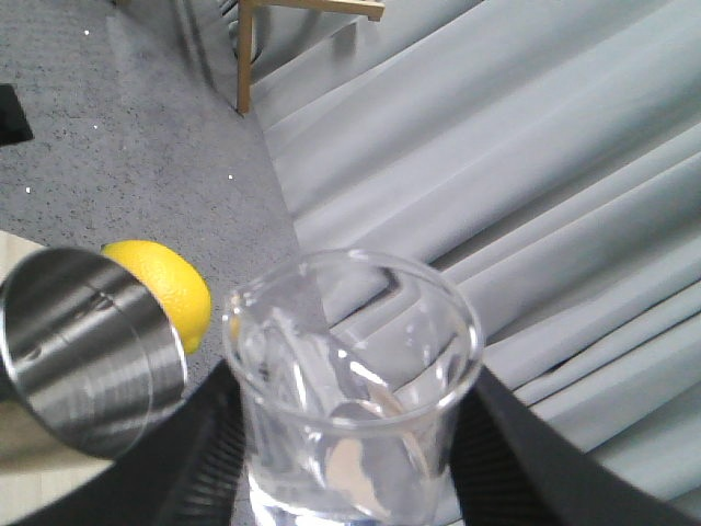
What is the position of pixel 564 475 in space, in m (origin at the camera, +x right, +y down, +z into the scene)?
(0.028, 0.030, 0.072)

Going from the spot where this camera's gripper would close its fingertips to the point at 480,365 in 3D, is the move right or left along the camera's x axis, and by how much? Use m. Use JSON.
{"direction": "right", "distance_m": 0.022}

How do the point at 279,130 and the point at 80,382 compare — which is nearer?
the point at 80,382

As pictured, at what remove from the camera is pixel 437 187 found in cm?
69.4

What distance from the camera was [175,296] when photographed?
335 millimetres

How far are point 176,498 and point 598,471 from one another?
0.056 m

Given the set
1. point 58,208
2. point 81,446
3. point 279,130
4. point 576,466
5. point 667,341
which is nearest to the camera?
point 576,466

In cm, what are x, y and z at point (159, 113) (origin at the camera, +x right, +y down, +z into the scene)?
(-22.5, -15.8, 62.1)

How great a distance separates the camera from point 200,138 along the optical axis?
0.678 metres

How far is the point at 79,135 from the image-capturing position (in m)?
0.472

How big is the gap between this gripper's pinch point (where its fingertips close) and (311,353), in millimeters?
14

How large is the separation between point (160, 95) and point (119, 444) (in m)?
0.608

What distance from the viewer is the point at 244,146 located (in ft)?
2.608

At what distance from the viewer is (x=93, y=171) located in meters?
0.463

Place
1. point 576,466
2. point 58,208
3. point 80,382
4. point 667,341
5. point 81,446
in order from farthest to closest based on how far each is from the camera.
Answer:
point 667,341, point 58,208, point 80,382, point 81,446, point 576,466

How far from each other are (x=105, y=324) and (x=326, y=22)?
899 millimetres

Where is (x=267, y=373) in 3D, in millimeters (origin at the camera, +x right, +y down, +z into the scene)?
(-18, 25, 110)

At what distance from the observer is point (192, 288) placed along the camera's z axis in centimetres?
34.8

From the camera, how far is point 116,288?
120 mm

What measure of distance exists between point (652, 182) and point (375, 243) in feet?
1.079

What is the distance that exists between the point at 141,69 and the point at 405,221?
37.0 centimetres

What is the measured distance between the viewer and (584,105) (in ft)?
2.067

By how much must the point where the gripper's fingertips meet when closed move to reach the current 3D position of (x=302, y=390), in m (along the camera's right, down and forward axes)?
(-0.012, -0.001, 0.003)

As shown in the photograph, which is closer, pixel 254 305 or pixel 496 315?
pixel 254 305

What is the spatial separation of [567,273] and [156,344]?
1.804 feet

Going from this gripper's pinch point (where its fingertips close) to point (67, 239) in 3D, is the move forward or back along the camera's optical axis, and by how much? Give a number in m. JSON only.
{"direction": "forward", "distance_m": 0.277}
